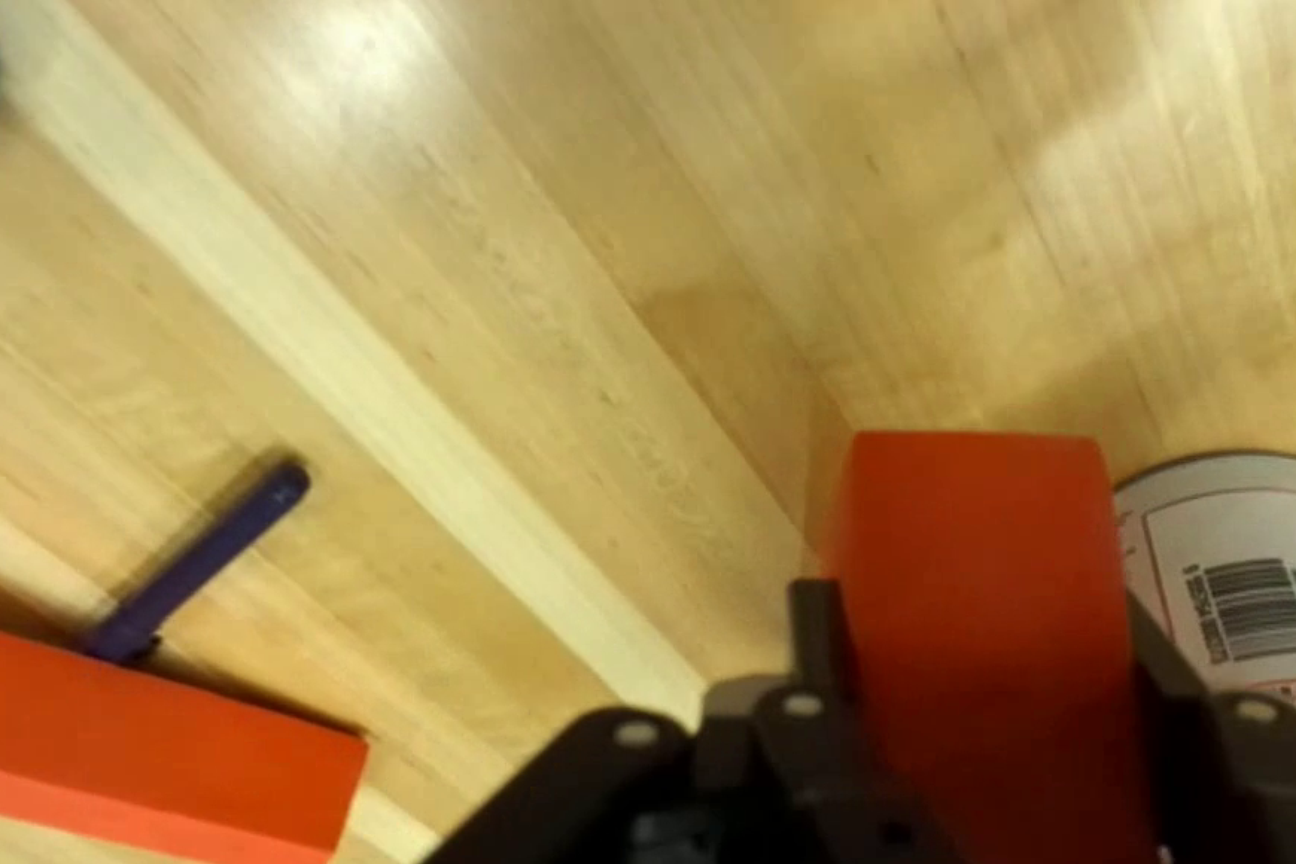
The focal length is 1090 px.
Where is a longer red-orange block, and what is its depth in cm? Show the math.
Location: (85, 730)
Edge pixels: (47, 826), (93, 659)
Size in the image = √((93 - 47)² + (826 - 659)²) = 173 px
Actual size ≈ 4.6 cm
Depth = focal length · actual size / size in the image = 1090 · 4.6 / 173 = 29.0 cm
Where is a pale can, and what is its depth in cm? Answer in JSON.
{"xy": [1281, 587], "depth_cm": 21.0}
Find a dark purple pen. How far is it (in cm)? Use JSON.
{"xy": [203, 560], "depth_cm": 27.5}
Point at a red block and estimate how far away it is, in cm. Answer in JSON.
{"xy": [1009, 730], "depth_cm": 13.9}
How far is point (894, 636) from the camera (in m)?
0.145
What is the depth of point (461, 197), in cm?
20.8
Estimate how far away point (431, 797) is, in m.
0.362
